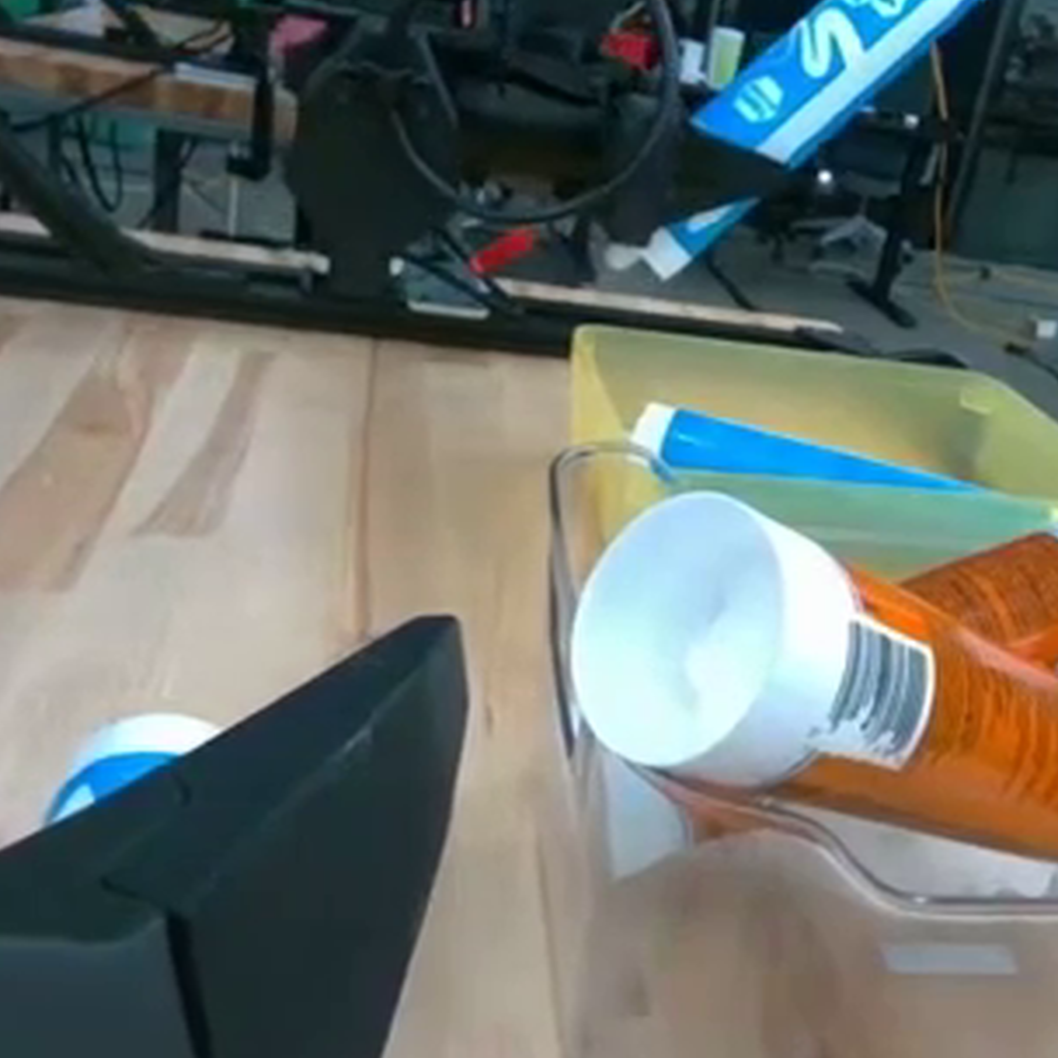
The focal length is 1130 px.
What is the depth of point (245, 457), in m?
0.524
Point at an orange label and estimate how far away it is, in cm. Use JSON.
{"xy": [1004, 784], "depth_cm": 22.5}
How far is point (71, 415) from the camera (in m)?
0.526
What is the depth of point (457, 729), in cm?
10.2
